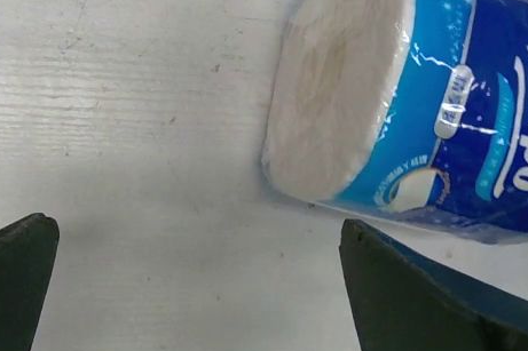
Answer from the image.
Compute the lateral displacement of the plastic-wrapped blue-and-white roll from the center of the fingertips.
Right by 3 inches
